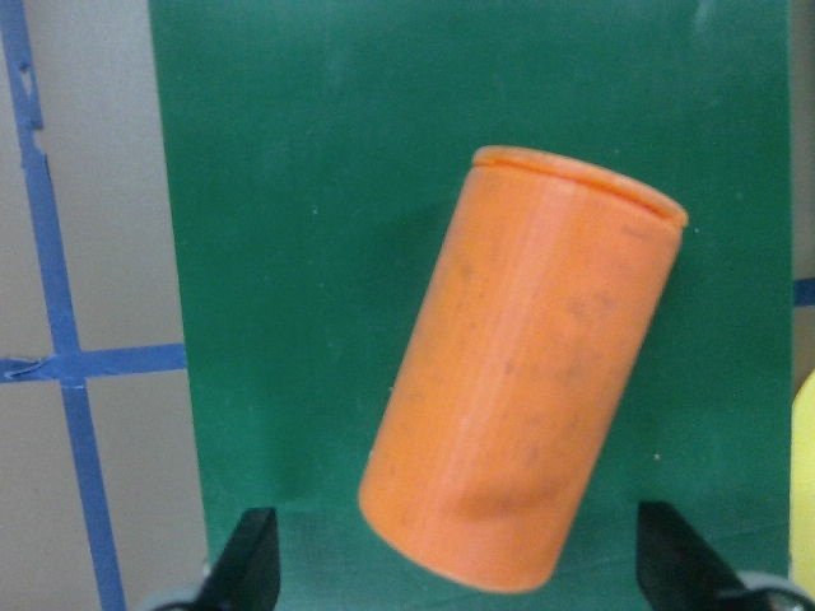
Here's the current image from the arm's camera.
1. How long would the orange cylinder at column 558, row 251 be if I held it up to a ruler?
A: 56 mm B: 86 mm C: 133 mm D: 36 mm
B
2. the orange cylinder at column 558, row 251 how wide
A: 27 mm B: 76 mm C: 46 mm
C
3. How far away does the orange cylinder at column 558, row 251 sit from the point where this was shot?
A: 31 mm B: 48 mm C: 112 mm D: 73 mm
C
